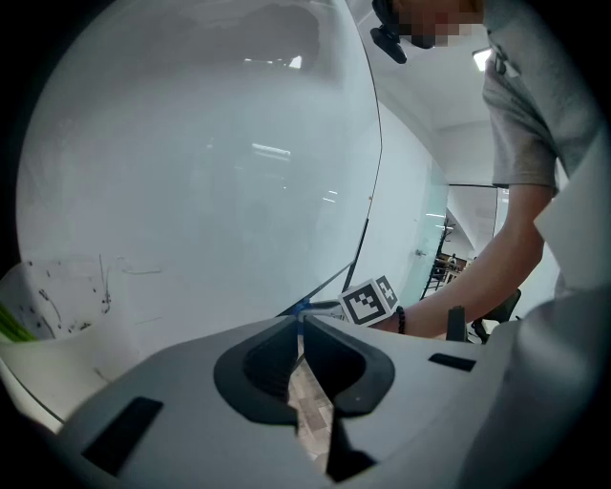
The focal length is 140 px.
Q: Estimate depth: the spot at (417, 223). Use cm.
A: It's 158.3 cm away.
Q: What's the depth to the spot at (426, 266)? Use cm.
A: Approximately 184.3 cm.
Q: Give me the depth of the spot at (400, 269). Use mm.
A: Maybe 1651 mm.
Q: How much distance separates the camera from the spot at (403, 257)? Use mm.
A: I'd say 1613 mm.
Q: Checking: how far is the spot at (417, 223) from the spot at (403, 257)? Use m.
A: Looks like 0.487 m.
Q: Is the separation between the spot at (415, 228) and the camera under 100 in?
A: Yes
